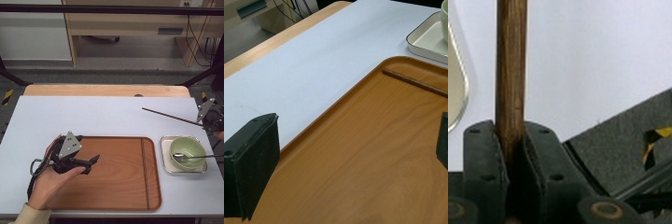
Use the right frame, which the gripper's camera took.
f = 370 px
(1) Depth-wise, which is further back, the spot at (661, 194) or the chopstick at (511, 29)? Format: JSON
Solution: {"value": "spot at (661, 194)"}
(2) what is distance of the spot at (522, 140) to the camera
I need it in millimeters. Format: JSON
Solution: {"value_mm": 94}
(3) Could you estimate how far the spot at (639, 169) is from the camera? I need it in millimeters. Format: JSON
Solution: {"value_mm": 1249}
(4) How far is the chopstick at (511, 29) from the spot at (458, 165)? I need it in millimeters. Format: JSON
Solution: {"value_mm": 163}
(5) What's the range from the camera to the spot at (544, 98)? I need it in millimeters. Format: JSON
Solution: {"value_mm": 264}
